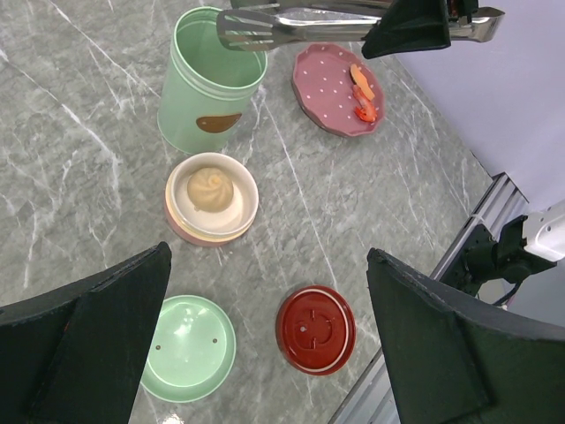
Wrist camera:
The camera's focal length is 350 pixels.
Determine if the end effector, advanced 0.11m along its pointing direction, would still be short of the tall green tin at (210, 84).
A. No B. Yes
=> B.
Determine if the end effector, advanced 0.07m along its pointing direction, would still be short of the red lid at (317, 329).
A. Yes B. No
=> A.
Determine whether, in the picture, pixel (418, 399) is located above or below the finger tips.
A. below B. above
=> A.
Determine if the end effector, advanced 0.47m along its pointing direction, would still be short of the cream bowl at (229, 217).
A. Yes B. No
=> B.
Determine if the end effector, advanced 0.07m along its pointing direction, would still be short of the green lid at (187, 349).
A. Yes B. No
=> B.
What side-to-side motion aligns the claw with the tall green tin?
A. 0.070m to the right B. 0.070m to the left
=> B.
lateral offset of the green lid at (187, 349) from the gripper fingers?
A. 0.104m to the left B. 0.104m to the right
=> A.
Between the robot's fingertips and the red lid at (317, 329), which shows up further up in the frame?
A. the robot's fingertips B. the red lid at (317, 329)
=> A.
